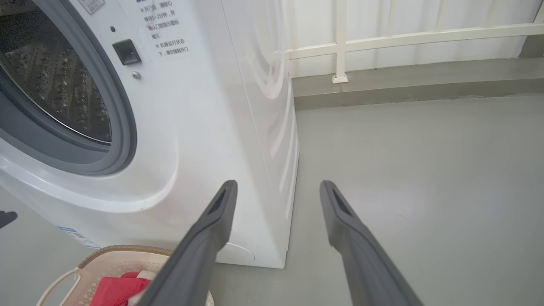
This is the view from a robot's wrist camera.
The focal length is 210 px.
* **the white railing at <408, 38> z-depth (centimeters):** 93
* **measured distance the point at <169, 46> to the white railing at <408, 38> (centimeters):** 115
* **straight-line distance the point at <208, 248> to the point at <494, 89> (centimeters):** 132
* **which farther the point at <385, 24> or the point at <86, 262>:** point at <385, 24>
